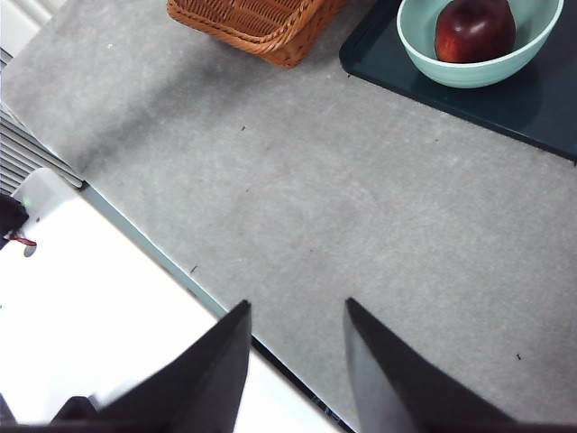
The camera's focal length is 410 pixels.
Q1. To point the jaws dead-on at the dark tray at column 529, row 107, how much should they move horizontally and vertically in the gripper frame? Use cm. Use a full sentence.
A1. In the end effector's frame, pointing the fingers straight at the dark tray at column 529, row 107 calls for a shift of 18.8 cm to the right and 3.4 cm up.

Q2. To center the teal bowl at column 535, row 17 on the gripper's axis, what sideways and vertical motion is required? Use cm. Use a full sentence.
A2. The alignment correction needed for the teal bowl at column 535, row 17 in the tool frame is 19.2 cm to the right and 10.2 cm up.

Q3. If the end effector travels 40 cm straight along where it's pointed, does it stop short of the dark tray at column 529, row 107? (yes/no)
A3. No.

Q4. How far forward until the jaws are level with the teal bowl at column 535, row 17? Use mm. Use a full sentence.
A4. Along where the gripper points, the separation between its tips and the teal bowl at column 535, row 17 is 257 mm.

